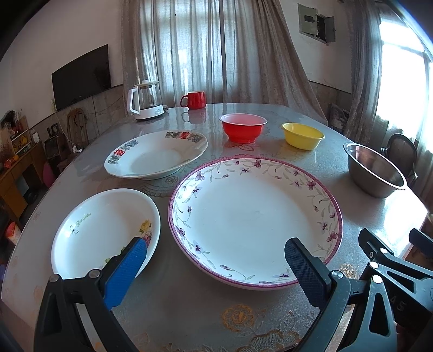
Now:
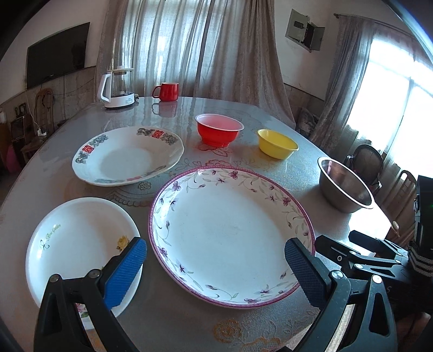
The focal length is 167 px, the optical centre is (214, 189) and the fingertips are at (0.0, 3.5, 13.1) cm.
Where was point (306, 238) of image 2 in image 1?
[333, 221]
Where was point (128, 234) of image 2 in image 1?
[150, 218]
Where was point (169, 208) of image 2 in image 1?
[192, 195]
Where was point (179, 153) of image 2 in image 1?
[203, 147]
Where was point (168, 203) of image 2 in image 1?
[191, 191]
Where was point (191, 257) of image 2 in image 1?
[210, 238]
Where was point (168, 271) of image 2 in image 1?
[183, 249]
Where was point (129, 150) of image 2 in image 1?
[159, 152]
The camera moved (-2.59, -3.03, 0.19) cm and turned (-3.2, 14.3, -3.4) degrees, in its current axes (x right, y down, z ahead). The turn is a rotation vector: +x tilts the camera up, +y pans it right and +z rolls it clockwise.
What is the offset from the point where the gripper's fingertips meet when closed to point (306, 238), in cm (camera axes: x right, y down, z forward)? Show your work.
Same point in image 1: (333, 221)
Lens distortion: too large to triangulate
Depth by eye ≈ 18.8 cm
Right of the camera ≈ 12.1 cm
Down from the camera ≈ 6.5 cm
Offset = (right, down, depth) - fingertips = (12.1, 6.5, 18.8) - (0.0, 3.5, 13.1) = (12.1, 3.0, 5.7) cm
Would closing now pinch that exact spot? no
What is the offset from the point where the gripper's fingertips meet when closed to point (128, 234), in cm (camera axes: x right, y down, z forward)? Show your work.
Same point in image 1: (150, 218)
Lens distortion: too large to triangulate
Depth by eye ≈ 15.4 cm
Right of the camera ≈ -9.1 cm
Down from the camera ≈ 4.7 cm
Offset = (right, down, depth) - fingertips = (-9.1, 4.7, 15.4) - (0.0, 3.5, 13.1) = (-9.1, 1.2, 2.3) cm
Would closing now pinch that exact spot? no
